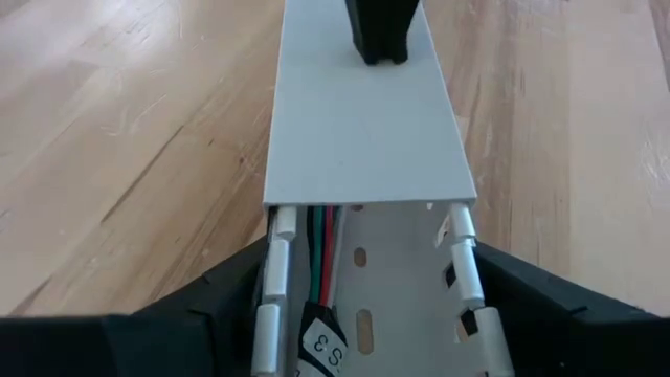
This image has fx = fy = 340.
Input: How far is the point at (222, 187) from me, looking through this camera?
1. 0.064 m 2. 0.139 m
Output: 2
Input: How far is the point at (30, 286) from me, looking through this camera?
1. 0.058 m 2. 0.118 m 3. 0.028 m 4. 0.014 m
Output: 2
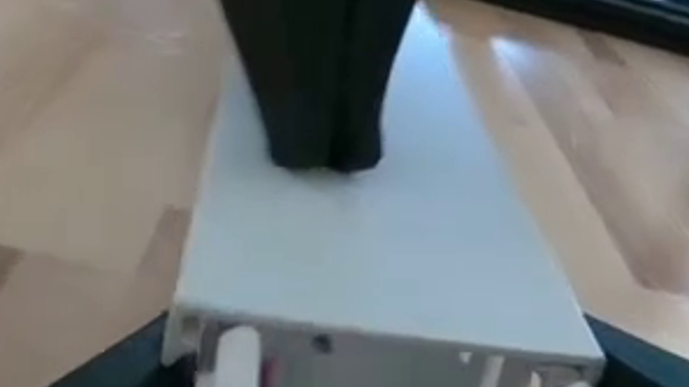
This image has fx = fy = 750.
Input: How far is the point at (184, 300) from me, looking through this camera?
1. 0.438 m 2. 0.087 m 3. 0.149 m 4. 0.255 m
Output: 2
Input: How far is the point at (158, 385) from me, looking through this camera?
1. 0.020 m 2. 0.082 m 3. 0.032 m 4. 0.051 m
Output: 2
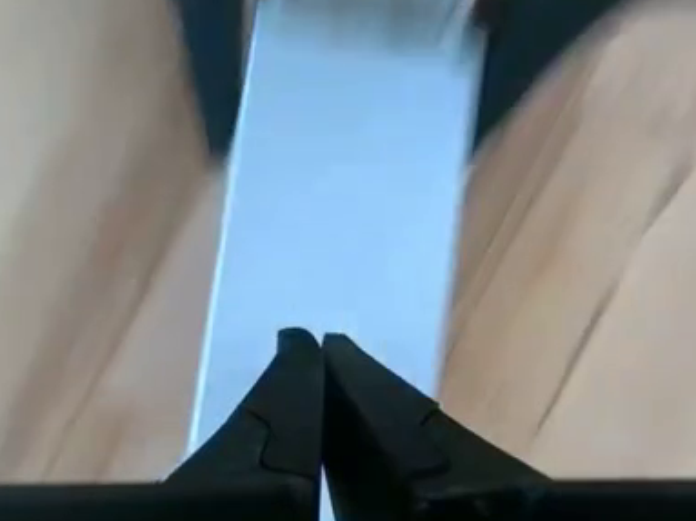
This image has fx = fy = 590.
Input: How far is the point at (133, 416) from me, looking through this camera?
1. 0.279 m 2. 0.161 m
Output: 2
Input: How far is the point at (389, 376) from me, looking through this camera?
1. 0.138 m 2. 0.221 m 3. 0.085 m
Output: 3
